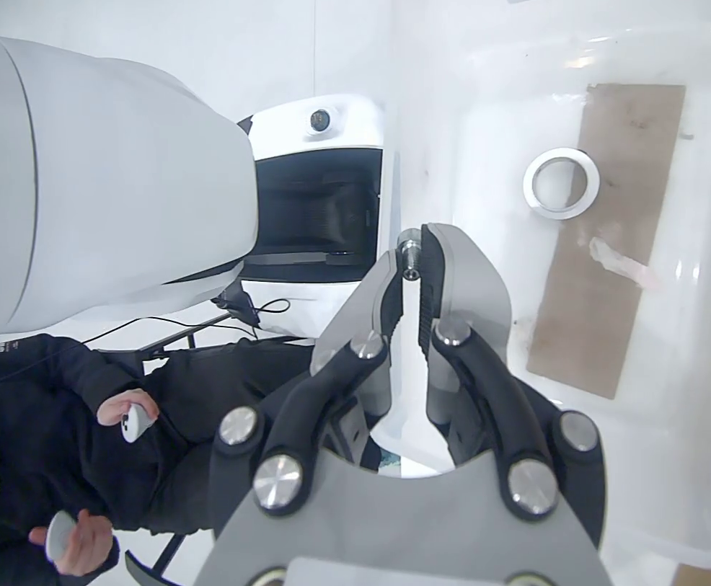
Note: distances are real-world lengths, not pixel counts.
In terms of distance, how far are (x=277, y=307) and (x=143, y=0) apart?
1.91 meters

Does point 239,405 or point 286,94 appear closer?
point 239,405

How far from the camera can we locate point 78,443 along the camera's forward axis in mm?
794

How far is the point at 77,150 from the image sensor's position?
0.752 ft

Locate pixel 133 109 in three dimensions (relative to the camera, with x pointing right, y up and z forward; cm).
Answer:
(-16.2, 13.4, 25.0)

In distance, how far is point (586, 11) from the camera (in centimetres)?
17.8

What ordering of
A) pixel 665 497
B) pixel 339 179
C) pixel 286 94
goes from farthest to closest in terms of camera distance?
pixel 286 94, pixel 339 179, pixel 665 497

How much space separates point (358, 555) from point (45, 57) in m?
0.34

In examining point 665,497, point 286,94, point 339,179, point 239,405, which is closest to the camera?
point 665,497

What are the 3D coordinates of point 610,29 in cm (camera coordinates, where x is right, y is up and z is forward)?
(17.1, 17.6, 18.7)

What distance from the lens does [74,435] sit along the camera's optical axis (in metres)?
0.79

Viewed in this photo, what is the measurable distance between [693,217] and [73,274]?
0.41m

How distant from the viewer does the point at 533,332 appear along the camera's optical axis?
252mm

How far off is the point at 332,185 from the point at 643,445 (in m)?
0.70

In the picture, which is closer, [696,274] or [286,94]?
[696,274]

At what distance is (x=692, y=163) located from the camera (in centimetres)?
17.9

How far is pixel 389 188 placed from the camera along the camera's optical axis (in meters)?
0.20

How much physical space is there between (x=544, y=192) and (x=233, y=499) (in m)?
0.25

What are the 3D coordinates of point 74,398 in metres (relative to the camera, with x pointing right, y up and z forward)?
(-0.598, -0.226, 0.806)

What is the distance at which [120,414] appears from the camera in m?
0.74

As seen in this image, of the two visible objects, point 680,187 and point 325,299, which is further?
point 325,299

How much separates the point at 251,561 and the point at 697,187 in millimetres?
279

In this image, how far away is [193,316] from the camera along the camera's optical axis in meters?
1.46
